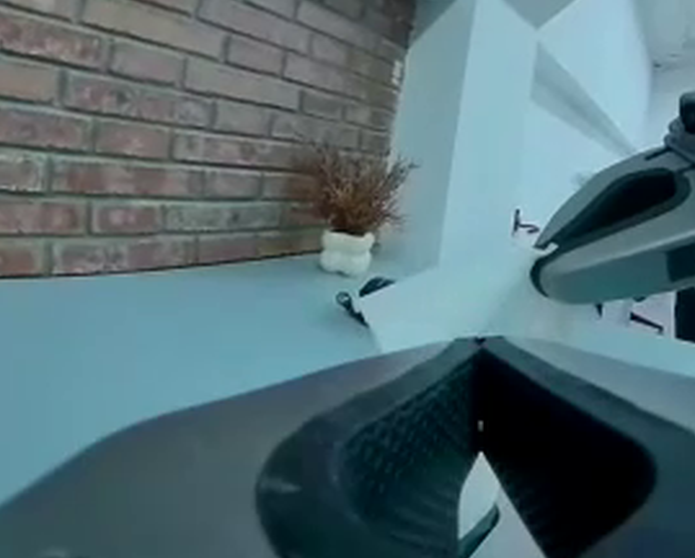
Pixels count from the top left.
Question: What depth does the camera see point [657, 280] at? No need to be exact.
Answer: 14cm

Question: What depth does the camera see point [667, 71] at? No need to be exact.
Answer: 321cm

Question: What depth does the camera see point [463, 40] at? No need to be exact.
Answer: 78cm

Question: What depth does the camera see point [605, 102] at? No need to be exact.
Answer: 199cm

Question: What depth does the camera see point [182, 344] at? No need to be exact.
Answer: 50cm

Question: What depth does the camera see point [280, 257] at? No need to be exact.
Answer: 86cm

